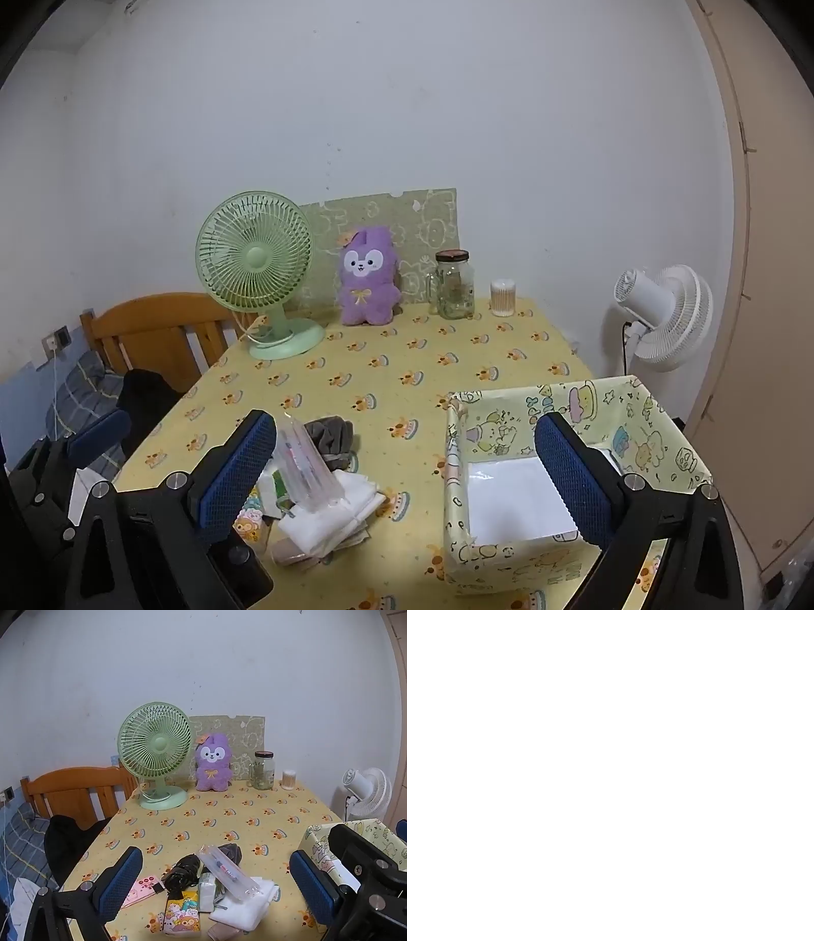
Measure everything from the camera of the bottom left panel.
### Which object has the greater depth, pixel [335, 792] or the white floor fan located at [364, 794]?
pixel [335, 792]

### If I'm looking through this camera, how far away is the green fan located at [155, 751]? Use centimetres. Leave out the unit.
45.5

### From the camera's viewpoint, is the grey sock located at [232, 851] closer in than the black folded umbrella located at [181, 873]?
no

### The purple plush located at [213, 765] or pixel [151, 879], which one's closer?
pixel [151, 879]

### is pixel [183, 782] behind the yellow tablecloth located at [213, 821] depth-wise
yes

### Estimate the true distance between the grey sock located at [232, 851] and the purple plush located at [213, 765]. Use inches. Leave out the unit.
16.0

